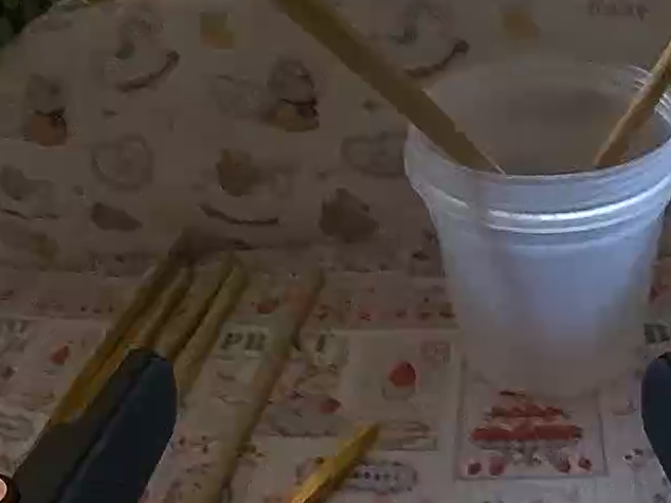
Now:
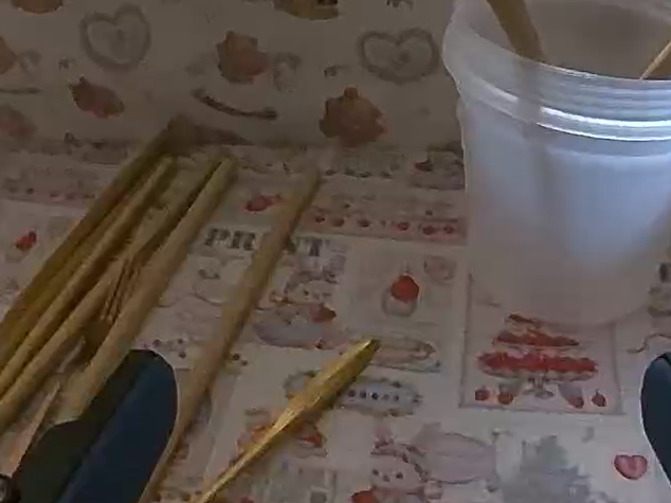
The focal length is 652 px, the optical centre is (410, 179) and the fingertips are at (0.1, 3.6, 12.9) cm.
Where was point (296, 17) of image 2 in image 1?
[283, 130]
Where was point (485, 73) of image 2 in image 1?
[439, 184]
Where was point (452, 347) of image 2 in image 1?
[447, 426]
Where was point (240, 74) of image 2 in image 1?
[240, 187]
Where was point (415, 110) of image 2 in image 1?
[404, 202]
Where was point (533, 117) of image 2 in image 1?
[485, 220]
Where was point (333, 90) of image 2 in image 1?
[326, 193]
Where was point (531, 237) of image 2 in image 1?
[504, 325]
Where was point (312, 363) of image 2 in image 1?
[320, 450]
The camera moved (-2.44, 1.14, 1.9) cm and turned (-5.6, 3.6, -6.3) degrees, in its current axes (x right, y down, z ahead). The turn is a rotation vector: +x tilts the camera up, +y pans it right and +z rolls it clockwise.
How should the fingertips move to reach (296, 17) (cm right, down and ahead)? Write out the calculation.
In image 1: (283, 130)
Lens distortion: small
With the camera's turn undone = (283, 130) rotated by (5.6, -3.6, 6.3) degrees = (248, 48)
Disparity in x = 248 - 296 = -48 px
Pixels from centre = 248 - 410 = -162 px
Depth = (focal length · move right - pixels from centre · move ahead) / disparity = (652 · (-2.44) - (-162) · 1.9) / (-48) = (-1590.88 - (-307.8)) / (-48) = -1283.08 / (-48) = 26.7 cm
Right of the camera ≈ -4.8 cm
Down from the camera ≈ -6.8 cm
Offset = (right, down, depth) - fingertips = (-4.8, -6.8, 26.7) - (0.1, 3.6, 12.9) = (-4.9, -10.4, 13.8) cm
Between the fingers? no
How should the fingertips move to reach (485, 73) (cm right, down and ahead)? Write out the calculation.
In image 1: (439, 184)
Lens distortion: small
With the camera's turn undone = (439, 184) rotated by (5.6, -3.6, 6.3) degrees = (401, 121)
Disparity in x = 401 - 485 = -84 px
Pixels from centre = 401 - 410 = -9 px
Depth = (focal length · move right - pixels from centre · move ahead) / disparity = (652 · (-2.44) - (-9) · 1.9) / (-84) = (-1590.88 - (-17.1)) / (-84) = -1573.78 / (-84) = 18.7 cm
Right of the camera = (x - centre x) · depth / focal length = (485 - 410) · 18.7 / 652 = 2.2 cm
Down from the camera = (y - centre y) · depth / focal length = (73 - 179) · 18.7 / 652 = -3.0 cm
Offset = (right, down, depth) - fingertips = (2.2, -3.0, 18.7) - (0.1, 3.6, 12.9) = (2.1, -6.6, 5.8) cm
Between the fingers? no
